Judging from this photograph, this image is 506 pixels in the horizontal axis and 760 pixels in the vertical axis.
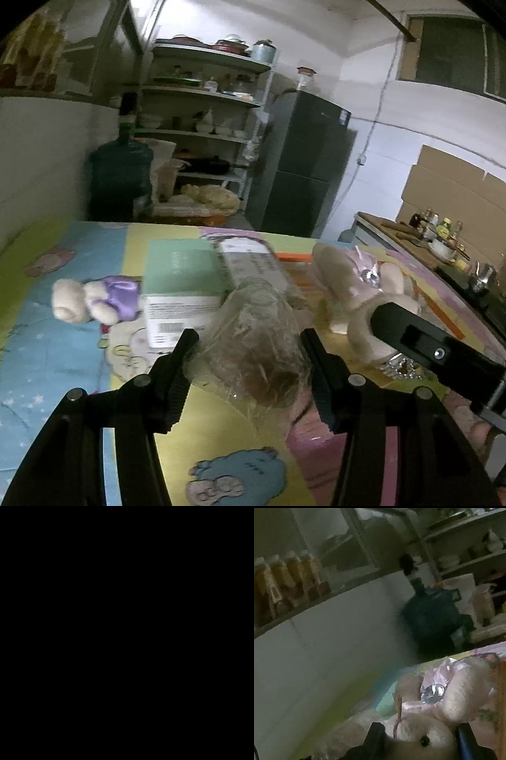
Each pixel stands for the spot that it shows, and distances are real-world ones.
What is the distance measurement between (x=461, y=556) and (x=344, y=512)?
46.55 inches

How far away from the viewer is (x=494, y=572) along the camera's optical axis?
184.1 cm

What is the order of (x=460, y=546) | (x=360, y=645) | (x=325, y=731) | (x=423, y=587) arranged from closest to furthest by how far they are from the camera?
(x=325, y=731) → (x=360, y=645) → (x=423, y=587) → (x=460, y=546)

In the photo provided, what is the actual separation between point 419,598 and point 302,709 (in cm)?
74.7

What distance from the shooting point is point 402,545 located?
1.77 metres

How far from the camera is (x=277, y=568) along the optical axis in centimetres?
57.3

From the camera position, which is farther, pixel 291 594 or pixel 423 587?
pixel 423 587

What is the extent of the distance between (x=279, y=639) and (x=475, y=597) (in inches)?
46.13

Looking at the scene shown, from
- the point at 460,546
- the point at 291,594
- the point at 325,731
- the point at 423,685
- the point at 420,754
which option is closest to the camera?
the point at 420,754

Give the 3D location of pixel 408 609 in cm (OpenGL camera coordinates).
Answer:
(13.6, 11.9, -107.2)

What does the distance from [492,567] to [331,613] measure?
1.72 metres

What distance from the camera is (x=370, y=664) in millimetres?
786

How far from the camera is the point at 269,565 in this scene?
553 mm

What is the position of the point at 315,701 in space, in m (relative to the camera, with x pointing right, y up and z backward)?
(-0.173, -0.168, -0.549)

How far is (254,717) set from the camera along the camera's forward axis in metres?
0.40

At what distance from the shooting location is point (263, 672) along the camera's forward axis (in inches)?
18.13

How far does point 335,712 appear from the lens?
51.9cm

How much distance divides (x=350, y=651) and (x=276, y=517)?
61.7 centimetres

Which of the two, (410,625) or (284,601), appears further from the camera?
(410,625)

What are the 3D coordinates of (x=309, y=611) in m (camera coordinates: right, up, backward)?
(-0.210, 0.070, -0.636)

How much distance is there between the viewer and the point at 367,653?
2.614 ft

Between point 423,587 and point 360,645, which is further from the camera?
point 423,587

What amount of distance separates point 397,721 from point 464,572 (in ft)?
6.78
